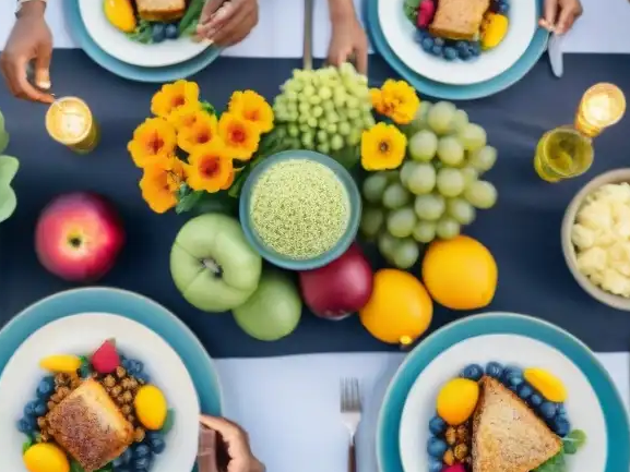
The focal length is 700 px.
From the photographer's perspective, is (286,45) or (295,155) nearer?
(295,155)

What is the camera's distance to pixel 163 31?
3.31 feet

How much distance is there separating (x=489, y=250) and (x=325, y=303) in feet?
0.88

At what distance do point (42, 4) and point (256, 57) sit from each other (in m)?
0.33

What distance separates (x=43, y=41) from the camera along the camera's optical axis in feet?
3.31

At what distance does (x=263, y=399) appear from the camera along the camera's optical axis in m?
0.99

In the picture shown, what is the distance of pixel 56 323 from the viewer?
0.94 metres

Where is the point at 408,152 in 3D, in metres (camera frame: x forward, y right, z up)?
(0.88, 0.12, 0.11)

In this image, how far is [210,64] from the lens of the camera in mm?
1040

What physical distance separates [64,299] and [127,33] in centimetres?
39

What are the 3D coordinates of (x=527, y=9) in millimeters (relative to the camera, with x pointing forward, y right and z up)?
(1033, 321, 343)

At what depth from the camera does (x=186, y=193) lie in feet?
2.78

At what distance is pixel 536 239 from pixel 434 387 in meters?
0.26

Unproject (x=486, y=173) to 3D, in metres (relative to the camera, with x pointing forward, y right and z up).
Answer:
(1.03, 0.25, 0.09)

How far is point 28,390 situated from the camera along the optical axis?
94cm

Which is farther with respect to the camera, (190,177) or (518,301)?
(518,301)

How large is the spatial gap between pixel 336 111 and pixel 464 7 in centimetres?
31

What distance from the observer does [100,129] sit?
1.03 metres

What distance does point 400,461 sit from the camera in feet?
3.17

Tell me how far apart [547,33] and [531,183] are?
0.23 m
